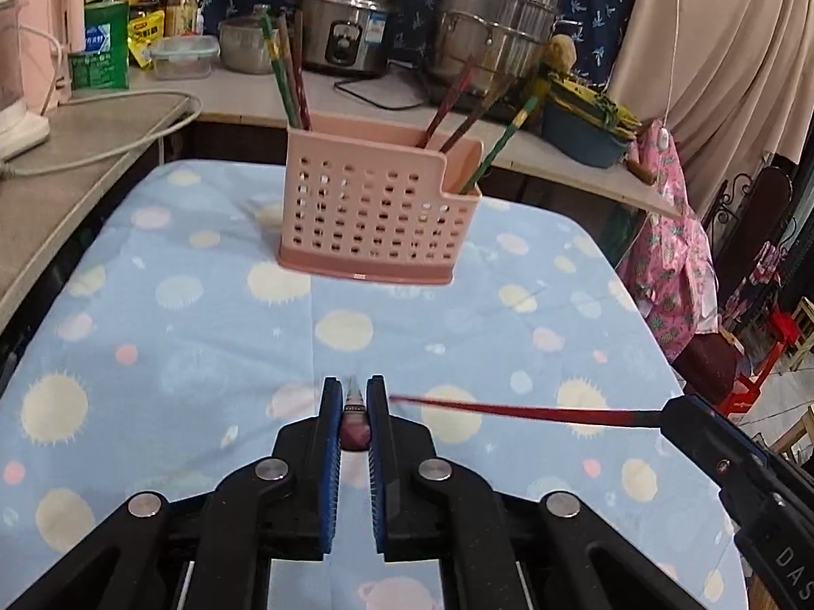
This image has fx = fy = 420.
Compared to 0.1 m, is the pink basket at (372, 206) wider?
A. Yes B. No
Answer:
A
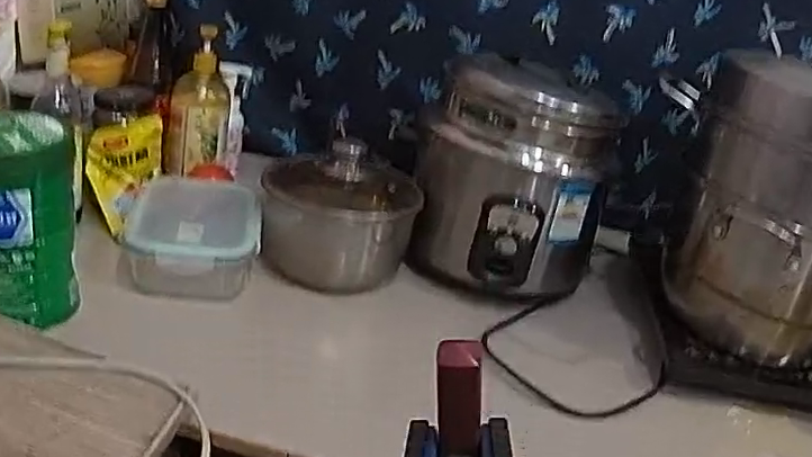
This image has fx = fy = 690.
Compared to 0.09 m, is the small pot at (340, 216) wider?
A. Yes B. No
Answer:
A
